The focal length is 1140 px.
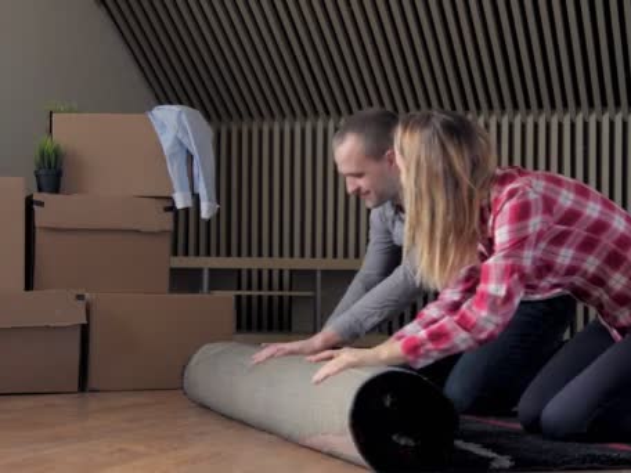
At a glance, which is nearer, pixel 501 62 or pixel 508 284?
pixel 508 284

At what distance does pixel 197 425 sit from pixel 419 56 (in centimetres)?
331

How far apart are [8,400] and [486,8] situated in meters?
3.14

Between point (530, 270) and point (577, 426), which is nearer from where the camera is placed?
point (530, 270)

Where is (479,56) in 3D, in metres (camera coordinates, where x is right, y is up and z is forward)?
(0.85, 0.94, 5.95)

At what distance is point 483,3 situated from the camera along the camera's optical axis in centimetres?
562

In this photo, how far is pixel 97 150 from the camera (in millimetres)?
4419

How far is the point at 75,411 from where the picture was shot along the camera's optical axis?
11.1 ft

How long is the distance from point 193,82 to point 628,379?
4210 millimetres

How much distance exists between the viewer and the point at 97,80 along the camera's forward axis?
597 centimetres

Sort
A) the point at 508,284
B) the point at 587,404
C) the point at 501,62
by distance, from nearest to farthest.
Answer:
1. the point at 508,284
2. the point at 587,404
3. the point at 501,62

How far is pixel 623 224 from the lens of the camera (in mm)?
2453

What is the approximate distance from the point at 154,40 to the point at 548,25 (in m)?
2.11

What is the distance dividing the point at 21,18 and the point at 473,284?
3.60 metres

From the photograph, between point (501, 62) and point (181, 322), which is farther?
point (501, 62)

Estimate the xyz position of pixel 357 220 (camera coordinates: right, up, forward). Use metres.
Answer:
(0.23, 0.09, 6.32)

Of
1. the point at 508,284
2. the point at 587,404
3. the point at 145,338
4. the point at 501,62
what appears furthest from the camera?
the point at 501,62

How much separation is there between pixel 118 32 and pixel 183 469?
14.3 ft

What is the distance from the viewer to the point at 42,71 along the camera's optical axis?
551 cm

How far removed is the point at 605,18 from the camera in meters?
5.65

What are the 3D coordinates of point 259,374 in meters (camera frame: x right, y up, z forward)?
(-0.14, -0.35, 2.88)

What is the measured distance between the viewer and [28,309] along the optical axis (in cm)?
399

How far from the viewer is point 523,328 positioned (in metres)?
3.21
